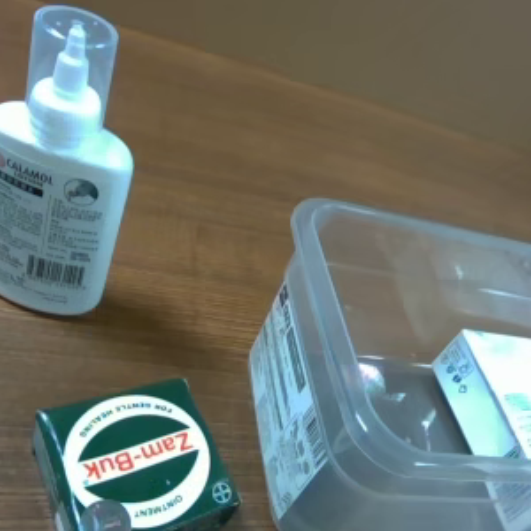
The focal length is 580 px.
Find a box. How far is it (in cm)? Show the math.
Pixel: (142, 492)
Edge pixels: (50, 501), (218, 456)
Span in pixels = sqrt((218 - 50)^2 + (501 - 456)^2) = 174 px
Physical span: about 6.4 cm
Depth = focal length * physical span / span in pixels = 580 * 6.4 / 174 = 21.3 cm
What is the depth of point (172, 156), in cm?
42.3
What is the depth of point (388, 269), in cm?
29.0
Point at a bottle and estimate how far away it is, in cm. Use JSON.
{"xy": [55, 177], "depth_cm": 22.9}
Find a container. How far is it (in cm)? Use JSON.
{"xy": [397, 278], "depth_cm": 29.7}
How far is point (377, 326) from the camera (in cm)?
32.4
